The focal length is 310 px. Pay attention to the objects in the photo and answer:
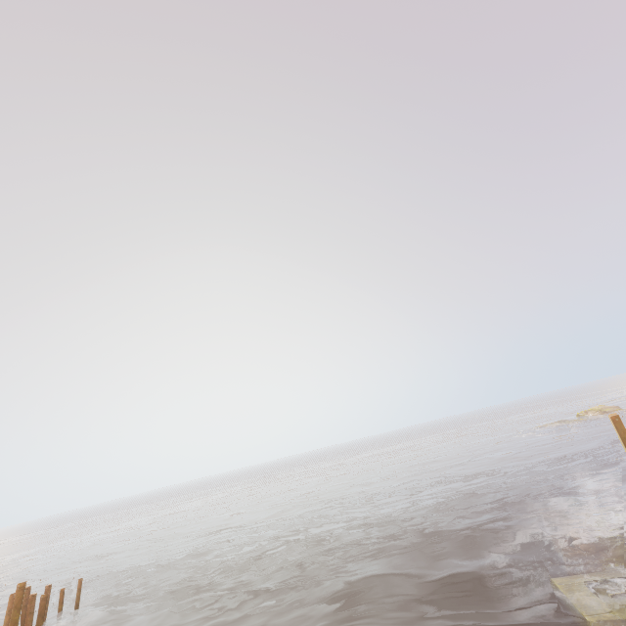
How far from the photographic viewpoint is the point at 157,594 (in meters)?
16.9

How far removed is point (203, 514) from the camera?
47.6 m

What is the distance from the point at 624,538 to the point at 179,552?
95.2 ft

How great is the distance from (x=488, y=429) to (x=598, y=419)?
3942 cm

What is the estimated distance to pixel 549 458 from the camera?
26484 millimetres

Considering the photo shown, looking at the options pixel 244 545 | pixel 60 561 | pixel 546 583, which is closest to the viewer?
pixel 546 583

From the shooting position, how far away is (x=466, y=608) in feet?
29.8

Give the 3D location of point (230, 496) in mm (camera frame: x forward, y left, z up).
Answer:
(67188, 17742, -39368)

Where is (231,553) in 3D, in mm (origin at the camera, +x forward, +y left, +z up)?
(21469, 5602, -16471)

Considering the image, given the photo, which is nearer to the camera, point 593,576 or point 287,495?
point 593,576

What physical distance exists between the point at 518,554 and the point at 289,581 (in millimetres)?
9661

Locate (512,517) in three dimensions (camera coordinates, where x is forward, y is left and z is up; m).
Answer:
(15.20, -9.66, -9.95)

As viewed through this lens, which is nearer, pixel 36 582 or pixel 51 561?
pixel 36 582

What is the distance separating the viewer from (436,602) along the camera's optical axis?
9.78 m

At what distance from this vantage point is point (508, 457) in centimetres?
3170

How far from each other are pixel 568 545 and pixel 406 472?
3019 centimetres

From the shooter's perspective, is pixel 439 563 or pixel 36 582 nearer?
pixel 439 563

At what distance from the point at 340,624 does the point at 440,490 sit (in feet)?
58.4

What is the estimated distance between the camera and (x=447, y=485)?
25.7m

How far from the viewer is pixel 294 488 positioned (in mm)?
51375

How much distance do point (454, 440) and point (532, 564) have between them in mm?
64189

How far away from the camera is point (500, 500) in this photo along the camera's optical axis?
18375 mm

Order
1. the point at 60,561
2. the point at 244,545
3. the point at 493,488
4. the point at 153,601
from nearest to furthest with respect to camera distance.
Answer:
the point at 153,601 < the point at 493,488 < the point at 244,545 < the point at 60,561
